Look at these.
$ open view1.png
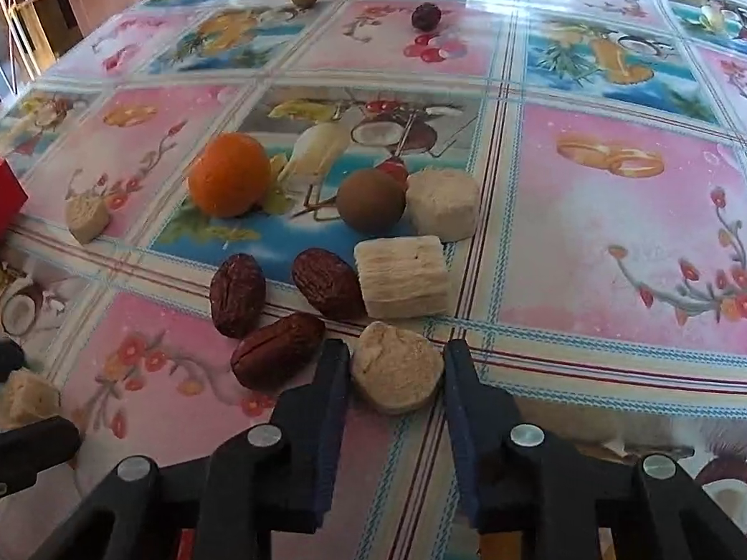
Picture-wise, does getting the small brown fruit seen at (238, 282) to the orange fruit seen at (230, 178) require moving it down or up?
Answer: Up
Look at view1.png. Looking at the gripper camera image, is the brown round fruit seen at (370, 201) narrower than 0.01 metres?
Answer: No
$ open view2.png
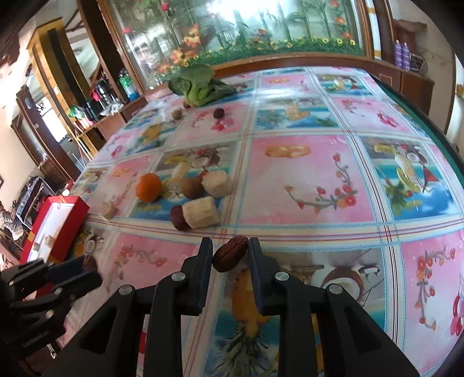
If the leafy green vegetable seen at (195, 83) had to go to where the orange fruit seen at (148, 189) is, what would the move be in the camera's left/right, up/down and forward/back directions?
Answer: Left 0.013 metres, then down 0.239 metres, then back 0.149 metres
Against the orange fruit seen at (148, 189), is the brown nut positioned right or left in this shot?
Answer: Right
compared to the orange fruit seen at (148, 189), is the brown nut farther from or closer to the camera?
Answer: Closer
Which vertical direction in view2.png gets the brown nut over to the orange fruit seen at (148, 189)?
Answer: Up
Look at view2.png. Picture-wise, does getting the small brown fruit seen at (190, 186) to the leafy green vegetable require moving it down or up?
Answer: Up
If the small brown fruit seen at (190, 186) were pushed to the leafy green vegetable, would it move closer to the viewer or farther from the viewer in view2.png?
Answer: Farther
